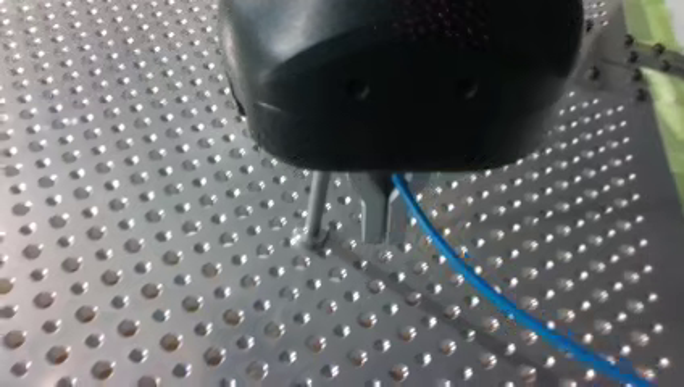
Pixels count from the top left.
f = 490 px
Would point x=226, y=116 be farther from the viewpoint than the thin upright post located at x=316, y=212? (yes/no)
Yes
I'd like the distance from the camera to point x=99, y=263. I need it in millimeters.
Approximately 235 mm.
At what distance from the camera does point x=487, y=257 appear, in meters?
Its depth is about 0.275 m.
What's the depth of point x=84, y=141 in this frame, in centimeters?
About 28.1 cm from the camera.
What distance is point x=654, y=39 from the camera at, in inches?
18.6 in or so.
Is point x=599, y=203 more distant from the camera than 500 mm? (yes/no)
No
